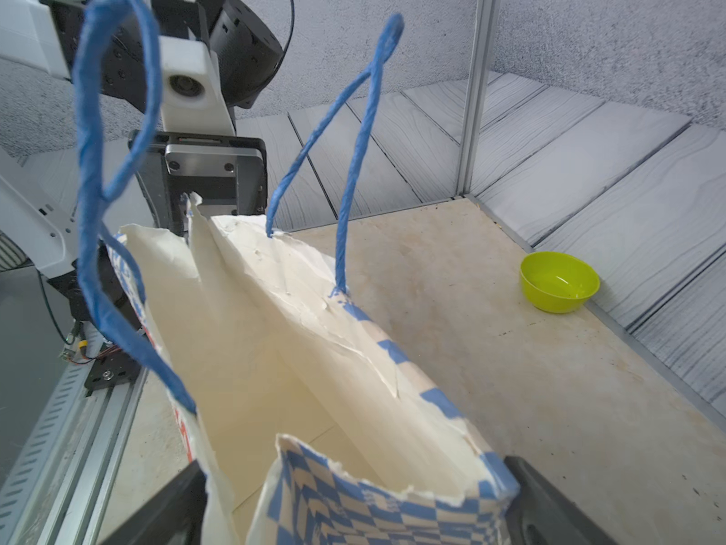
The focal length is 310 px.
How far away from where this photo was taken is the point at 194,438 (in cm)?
9.1

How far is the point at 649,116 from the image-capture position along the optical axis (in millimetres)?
422

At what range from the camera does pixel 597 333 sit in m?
0.45

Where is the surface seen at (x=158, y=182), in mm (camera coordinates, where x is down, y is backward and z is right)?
(-62, -231, -154)

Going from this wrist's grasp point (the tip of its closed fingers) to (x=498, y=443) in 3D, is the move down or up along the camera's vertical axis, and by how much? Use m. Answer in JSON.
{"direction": "down", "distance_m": 0.127}

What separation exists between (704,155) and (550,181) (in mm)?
206

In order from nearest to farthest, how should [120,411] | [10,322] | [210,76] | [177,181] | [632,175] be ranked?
[210,76] < [177,181] < [120,411] < [632,175] < [10,322]

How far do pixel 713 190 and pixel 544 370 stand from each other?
272 mm

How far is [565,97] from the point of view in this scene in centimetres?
52.6

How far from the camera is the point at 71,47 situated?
0.798 feet

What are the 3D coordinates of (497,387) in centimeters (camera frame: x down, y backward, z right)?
(14.1, -39.3, 17.5)

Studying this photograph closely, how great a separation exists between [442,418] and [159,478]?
0.41 metres

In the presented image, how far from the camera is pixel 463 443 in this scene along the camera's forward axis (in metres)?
0.09

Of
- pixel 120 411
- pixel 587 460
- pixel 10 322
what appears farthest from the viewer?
pixel 10 322

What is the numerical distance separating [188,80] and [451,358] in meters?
0.40

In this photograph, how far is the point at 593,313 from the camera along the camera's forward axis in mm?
473

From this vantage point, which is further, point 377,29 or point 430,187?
point 430,187

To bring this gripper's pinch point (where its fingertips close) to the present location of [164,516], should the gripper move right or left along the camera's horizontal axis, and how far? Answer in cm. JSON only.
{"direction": "left", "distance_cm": 4.5}

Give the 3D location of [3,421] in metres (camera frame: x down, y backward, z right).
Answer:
(0.190, -0.402, -0.496)

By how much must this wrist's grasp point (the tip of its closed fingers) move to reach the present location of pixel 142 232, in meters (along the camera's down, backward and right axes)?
(-0.078, -0.095, -0.135)

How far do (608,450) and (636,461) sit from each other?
0.086 feet

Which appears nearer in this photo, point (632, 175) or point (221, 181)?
point (221, 181)

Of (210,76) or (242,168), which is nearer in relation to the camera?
(210,76)

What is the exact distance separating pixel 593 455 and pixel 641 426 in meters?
0.07

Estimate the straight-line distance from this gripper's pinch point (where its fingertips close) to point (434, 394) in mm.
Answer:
31

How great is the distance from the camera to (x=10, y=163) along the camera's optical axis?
0.35m

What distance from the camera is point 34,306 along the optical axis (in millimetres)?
563
